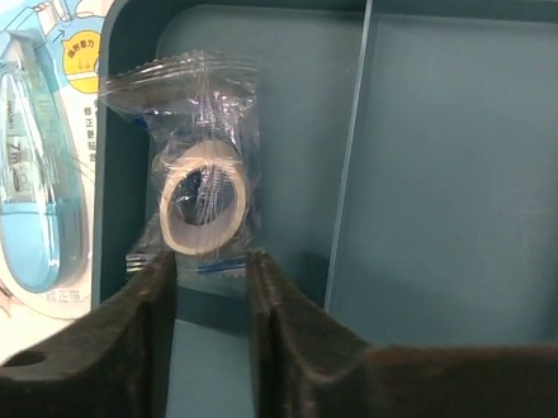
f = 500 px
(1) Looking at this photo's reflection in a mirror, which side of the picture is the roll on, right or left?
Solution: Right
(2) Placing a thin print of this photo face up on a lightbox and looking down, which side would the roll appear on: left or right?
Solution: Left
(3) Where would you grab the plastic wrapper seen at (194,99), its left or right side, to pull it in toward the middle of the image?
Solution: Right
